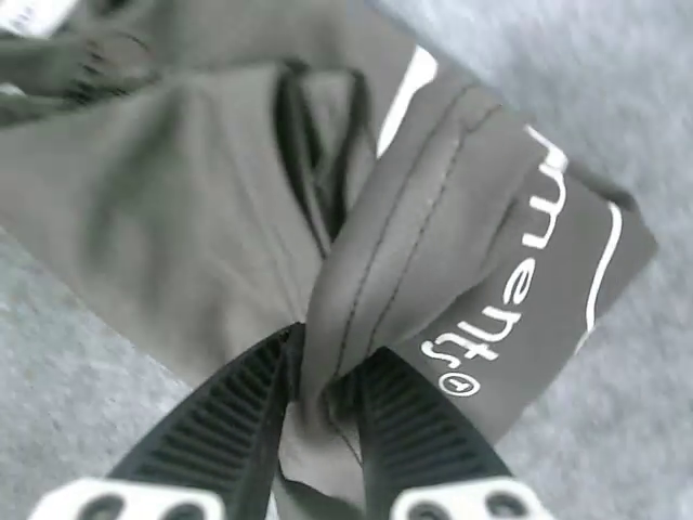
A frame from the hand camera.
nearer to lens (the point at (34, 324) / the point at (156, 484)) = the point at (156, 484)
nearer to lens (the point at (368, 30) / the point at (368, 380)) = the point at (368, 380)
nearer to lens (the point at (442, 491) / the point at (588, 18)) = the point at (442, 491)
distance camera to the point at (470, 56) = 0.15 meters
